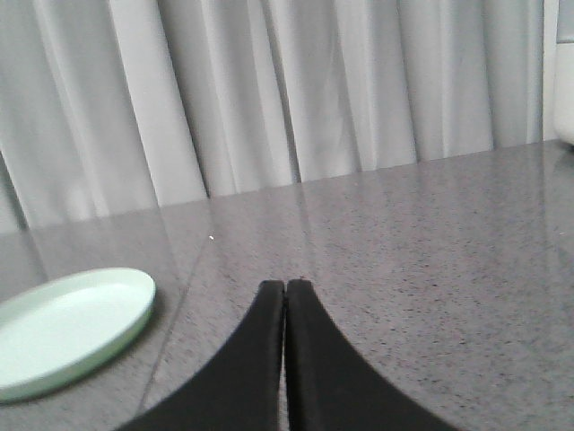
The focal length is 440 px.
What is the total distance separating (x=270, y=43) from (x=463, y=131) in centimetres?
36.6

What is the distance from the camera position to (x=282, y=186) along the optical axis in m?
0.79

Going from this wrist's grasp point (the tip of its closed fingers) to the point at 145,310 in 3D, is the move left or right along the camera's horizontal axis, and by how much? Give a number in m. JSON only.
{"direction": "left", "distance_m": 0.125}

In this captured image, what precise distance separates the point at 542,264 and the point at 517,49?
1.620 ft

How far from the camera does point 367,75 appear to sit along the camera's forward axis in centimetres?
74.5

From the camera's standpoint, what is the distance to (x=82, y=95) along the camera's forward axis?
74.4 centimetres

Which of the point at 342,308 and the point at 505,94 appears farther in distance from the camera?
the point at 505,94

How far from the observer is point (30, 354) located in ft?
1.31

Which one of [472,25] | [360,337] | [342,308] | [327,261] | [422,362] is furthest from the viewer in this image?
[472,25]

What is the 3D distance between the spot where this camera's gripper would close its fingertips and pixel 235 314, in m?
0.30

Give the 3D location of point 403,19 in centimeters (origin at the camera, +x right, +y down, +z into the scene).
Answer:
(19.6, -29.9, 74.0)

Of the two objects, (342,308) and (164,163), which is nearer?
(342,308)

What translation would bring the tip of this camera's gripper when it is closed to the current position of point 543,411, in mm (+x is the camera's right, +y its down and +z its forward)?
(144, 88, 128)

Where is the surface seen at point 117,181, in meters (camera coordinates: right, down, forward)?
(-0.297, -0.032, 0.793)

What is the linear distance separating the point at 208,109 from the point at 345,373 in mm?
728

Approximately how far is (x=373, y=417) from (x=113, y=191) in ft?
2.64

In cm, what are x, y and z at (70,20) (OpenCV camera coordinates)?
(-33.8, -28.4, 71.0)

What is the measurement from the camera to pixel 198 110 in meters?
0.76

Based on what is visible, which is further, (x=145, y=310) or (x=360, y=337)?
(x=145, y=310)

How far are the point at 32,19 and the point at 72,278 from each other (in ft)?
1.52

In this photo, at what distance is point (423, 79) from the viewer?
76.6cm

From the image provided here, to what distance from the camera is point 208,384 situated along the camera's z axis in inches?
2.76

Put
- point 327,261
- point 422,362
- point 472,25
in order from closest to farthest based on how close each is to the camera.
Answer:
point 422,362
point 327,261
point 472,25

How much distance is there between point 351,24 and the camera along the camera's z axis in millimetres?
739

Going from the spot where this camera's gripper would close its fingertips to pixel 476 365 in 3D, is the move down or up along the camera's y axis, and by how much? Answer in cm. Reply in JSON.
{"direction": "down", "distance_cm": 7.8}

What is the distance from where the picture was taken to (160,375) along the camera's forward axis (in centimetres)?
34.0

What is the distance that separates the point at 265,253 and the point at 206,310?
0.399ft
